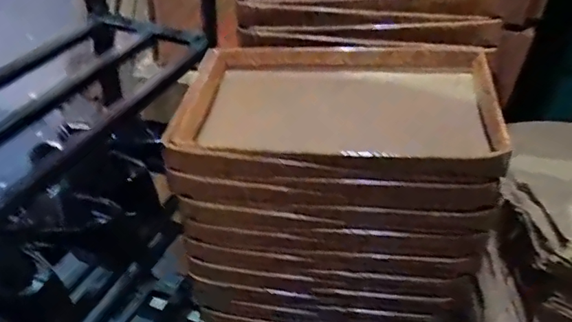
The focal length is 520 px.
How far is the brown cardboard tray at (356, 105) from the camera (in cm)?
58.8
